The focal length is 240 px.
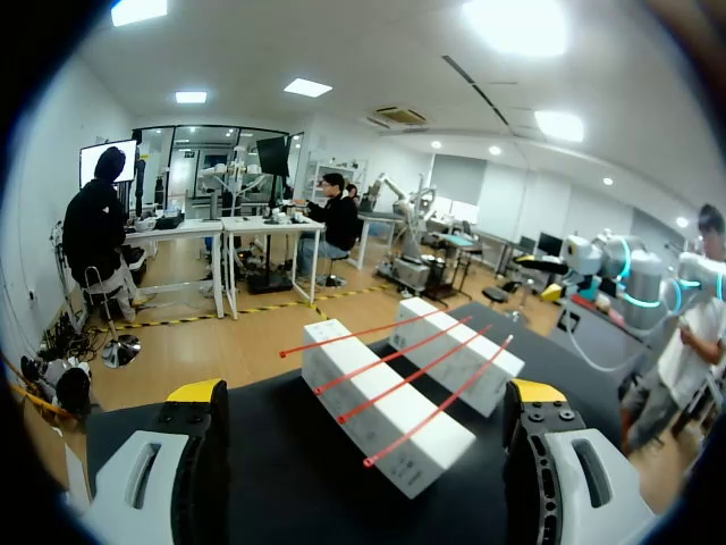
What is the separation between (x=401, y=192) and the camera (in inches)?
109.11

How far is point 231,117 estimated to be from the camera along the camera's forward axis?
379.3 cm

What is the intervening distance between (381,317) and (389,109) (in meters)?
3.376

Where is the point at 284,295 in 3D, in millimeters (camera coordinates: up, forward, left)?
(-145, 2248, 827)

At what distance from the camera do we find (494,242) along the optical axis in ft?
15.481

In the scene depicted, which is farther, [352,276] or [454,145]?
[454,145]

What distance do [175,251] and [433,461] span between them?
404.7 centimetres

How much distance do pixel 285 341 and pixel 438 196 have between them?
18.142 feet

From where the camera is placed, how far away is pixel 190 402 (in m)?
0.078

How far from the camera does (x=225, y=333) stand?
60.35 inches

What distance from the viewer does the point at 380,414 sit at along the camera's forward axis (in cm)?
23.5

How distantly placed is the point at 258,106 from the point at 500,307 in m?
5.401

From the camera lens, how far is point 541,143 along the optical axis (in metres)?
2.464

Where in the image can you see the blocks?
(386, 414)

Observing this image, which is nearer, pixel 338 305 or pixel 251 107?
pixel 338 305

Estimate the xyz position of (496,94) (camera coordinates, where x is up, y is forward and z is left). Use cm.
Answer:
(214.5, 184.7, -146.8)

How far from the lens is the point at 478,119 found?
9.085ft

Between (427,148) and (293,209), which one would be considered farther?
(427,148)
